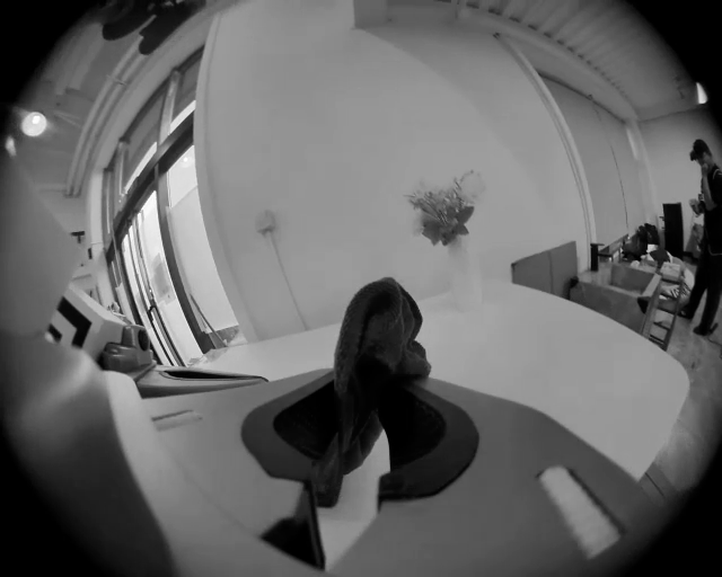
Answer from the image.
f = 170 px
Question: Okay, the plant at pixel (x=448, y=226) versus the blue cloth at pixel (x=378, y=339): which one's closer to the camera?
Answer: the blue cloth

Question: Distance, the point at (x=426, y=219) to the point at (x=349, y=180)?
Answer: 0.478 meters

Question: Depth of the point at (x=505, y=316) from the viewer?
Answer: 0.300 meters

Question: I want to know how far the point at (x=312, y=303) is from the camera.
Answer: 0.762 meters

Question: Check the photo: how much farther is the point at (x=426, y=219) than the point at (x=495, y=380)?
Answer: 0.136 meters

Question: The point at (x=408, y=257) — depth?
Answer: 0.693 meters

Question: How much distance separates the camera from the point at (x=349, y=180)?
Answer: 0.643 meters

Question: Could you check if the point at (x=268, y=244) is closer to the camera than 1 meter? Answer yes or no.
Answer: yes

